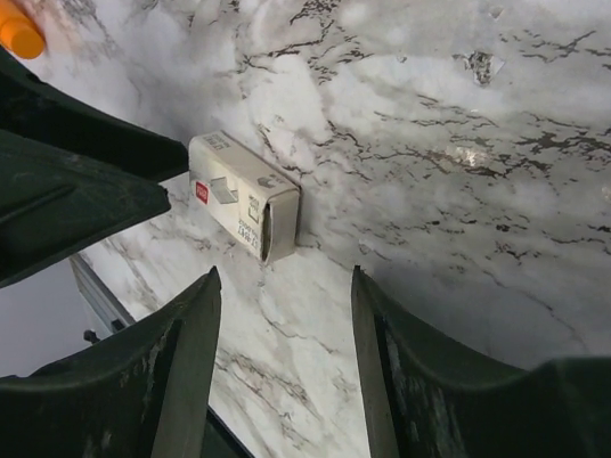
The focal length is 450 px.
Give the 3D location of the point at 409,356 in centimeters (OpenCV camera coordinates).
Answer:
(1.9, 2.3, 8.1)

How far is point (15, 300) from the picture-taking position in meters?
0.65

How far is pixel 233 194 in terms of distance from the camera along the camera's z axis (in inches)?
6.86

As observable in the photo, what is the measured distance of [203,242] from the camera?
0.839 ft

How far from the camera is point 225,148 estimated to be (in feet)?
0.60

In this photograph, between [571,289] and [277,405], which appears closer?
[571,289]

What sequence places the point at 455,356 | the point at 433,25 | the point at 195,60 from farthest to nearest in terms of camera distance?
the point at 195,60 > the point at 433,25 > the point at 455,356

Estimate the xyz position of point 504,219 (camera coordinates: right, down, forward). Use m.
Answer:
(0.048, -0.002, 0.107)

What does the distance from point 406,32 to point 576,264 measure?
6.7 centimetres

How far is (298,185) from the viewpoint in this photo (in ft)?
0.55

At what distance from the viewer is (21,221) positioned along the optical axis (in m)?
0.17

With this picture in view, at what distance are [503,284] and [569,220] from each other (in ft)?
0.08

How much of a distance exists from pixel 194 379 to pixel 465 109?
94mm

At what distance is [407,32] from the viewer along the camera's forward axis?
11.0cm

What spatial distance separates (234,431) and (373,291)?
0.861 ft

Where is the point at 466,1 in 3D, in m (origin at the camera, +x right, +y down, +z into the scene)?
(0.035, -0.049, 0.096)

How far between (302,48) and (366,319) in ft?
0.28

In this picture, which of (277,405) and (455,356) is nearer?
(455,356)

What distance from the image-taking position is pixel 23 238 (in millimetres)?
178

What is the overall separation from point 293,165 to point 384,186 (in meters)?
0.04

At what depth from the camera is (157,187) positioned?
175 mm

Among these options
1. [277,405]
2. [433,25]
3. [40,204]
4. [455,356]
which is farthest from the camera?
[277,405]

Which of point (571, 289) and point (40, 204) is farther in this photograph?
point (40, 204)
